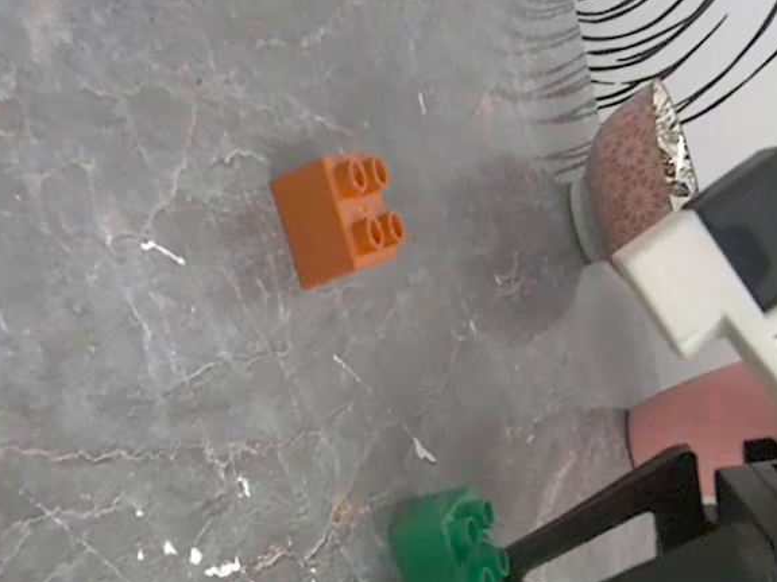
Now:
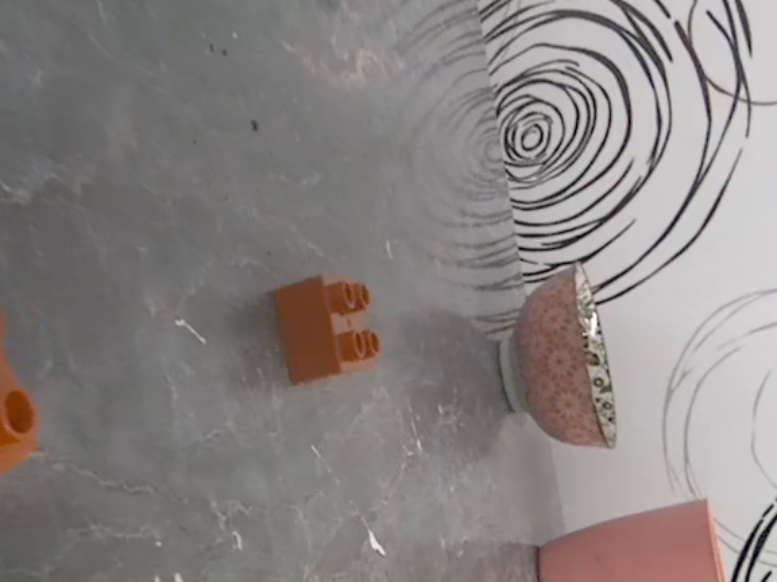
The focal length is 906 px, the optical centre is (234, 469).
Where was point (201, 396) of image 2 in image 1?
[184, 328]
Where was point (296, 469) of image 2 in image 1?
[315, 387]
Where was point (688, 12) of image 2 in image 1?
out of view
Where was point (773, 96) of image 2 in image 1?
out of view
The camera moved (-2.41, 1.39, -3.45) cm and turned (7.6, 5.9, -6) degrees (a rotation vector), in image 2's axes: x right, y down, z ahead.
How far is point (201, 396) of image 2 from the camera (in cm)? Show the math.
In image 1: (184, 328)
Lens distortion: small, but non-square pixels can throw off triangulation
Depth by eye: about 25.7 cm
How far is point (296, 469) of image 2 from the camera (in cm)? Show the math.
In image 1: (315, 387)
Lens distortion: small
Corrected for the turn = (315, 387) rotated by (-7.6, -5.9, 6) degrees = (223, 511)
Disparity in x = 223 - 296 = -73 px
Pixels from centre = 223 - 234 = -11 px
Depth = (focal length * move right - pixels from centre * move ahead) / disparity = (906 * (-2.41) - (-11) * (-3.45)) / (-73) = (-2183.46 - 37.95) / (-73) = -2221.41 / (-73) = 30.4 cm
